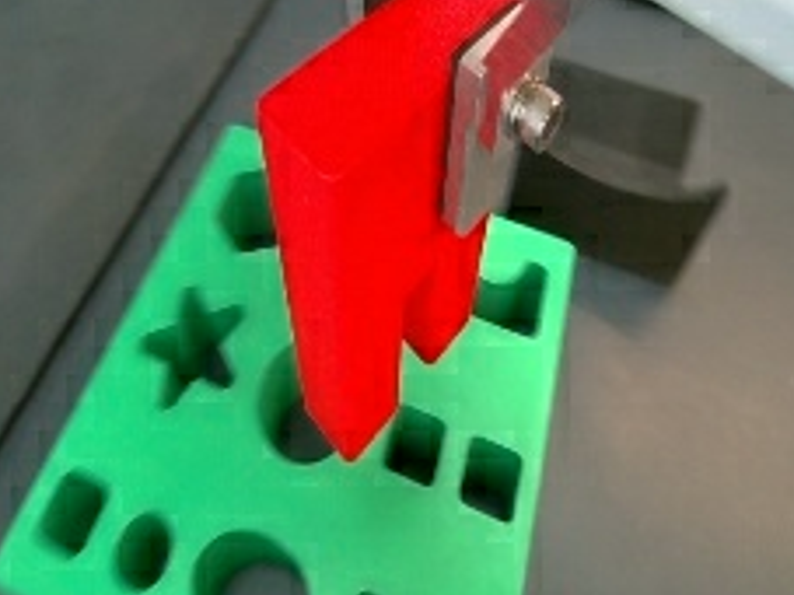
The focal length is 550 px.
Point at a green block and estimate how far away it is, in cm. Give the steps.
Location: (187, 470)
Opposite edges: (96, 373), (528, 527)
Size in pixels = √((528 - 96)² + (527 - 373)²) = 459 px
Real size ≈ 22.9 cm
Distance from the camera = focal length · real size / size in pixels = 550 · 22.9 / 459 = 27.4 cm
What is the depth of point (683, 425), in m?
0.330
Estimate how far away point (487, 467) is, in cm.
29.0
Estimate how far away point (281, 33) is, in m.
0.490
